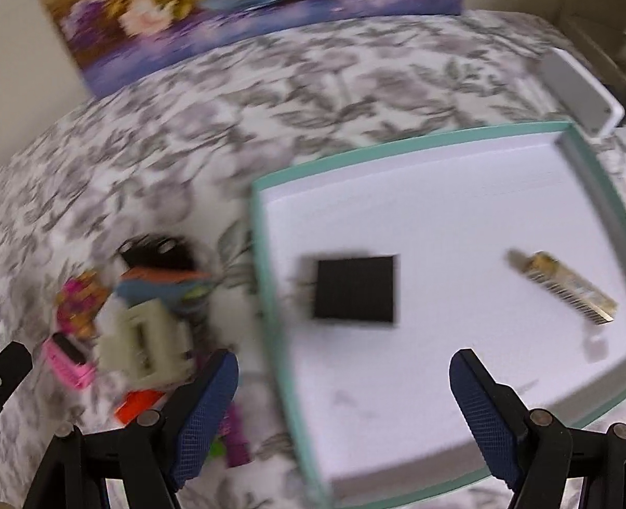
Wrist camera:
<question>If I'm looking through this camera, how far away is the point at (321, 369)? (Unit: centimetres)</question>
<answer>19.9</answer>
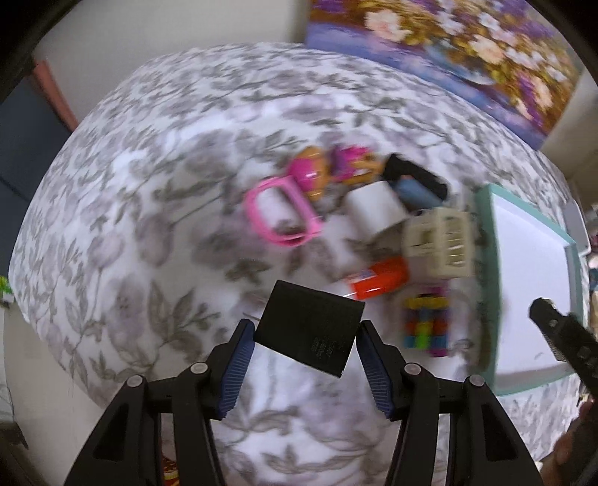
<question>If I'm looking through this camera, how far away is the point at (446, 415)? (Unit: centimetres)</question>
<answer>15.2</answer>
